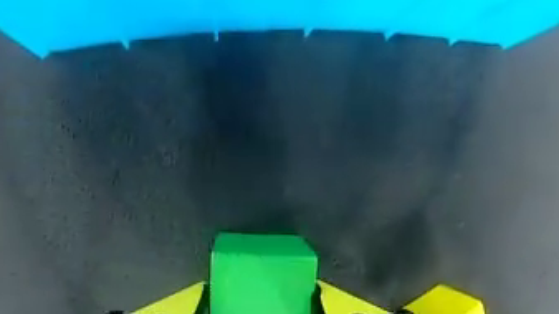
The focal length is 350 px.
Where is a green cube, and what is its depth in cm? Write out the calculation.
Position in the image: (263, 275)
Edge pixels: (210, 288), (311, 291)
Size in the image = sqrt((311 - 210)**2 + (291 - 288)**2) = 101 px
True size ~ 2.8 cm
Distance = focal length * true size / size in the image = 350 * 2.8 / 101 = 9.7 cm
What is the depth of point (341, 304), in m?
0.085
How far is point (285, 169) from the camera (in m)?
0.122
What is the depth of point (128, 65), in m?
0.119
